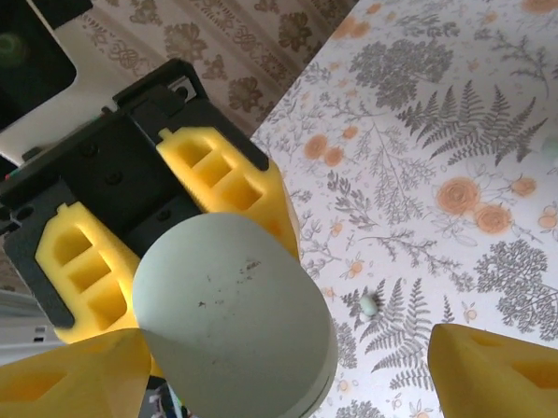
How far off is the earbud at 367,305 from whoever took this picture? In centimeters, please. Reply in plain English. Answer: In this image, the depth of the earbud at 367,305 is roughly 37.0 centimeters.
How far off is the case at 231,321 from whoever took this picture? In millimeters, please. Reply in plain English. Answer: The camera sees the case at 231,321 at a depth of 82 millimeters.
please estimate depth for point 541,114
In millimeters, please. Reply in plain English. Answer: Along the camera's viewing axis, point 541,114 is 340 millimeters out.
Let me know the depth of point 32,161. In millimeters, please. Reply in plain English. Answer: In this image, the depth of point 32,161 is roughly 130 millimeters.
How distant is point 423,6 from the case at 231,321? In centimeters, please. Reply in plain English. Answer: The real-world distance between the case at 231,321 and point 423,6 is approximately 55.1 centimeters.
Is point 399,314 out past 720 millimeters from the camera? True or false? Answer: False.
